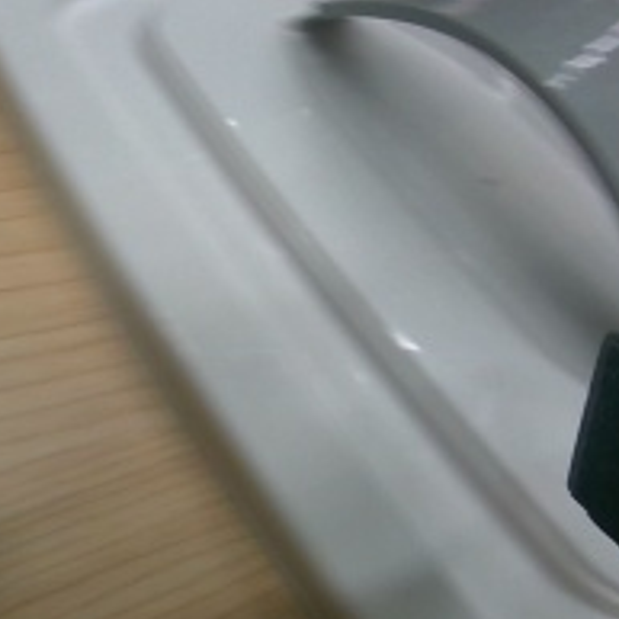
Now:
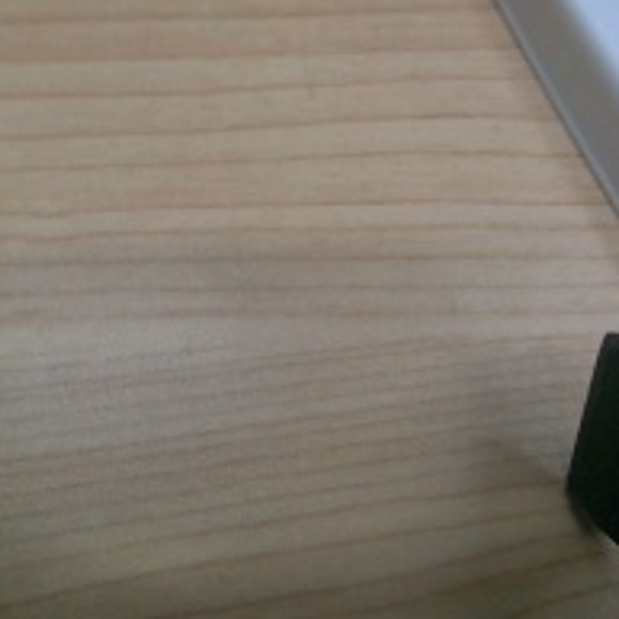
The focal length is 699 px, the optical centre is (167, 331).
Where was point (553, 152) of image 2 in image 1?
[63, 278]
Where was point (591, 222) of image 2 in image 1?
[94, 336]
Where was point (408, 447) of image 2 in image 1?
out of view
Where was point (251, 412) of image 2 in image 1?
out of view
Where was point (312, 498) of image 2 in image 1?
out of view
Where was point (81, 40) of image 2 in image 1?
out of view
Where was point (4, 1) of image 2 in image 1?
out of view
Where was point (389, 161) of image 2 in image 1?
out of view
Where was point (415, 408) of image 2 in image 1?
out of view
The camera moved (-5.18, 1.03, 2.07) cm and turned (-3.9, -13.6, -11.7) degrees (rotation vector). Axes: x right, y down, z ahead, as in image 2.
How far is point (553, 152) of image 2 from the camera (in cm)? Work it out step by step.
In image 1: (63, 278)
Lens distortion: small
With the camera's turn undone = (63, 278) rotated by (3.9, 13.6, 11.7) degrees = (246, 227)
Shift in x = 246 - 553 = -307 px
Pixels from centre = 246 - 167 = 79 px
Depth = (focal length × move right - pixels from centre × move ahead) / shift = (699 × (-5.18) - 79 × 2.07) / (-307) = (-3620.82 - 163.53) / (-307) = -3784.35 / (-307) = 12.3 cm
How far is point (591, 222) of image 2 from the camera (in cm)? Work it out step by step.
In image 1: (94, 336)
Lens distortion: small
With the camera's turn undone = (94, 336) rotated by (3.9, 13.6, 11.7) degrees = (265, 290)
Shift in x = 265 - 591 = -326 px
Pixels from centre = 265 - 167 = 98 px
Depth = (focal length × move right - pixels from centre × move ahead) / shift = (699 × (-5.18) - 98 × 2.07) / (-326) = (-3620.82 - 202.86) / (-326) = -3823.68 / (-326) = 11.7 cm
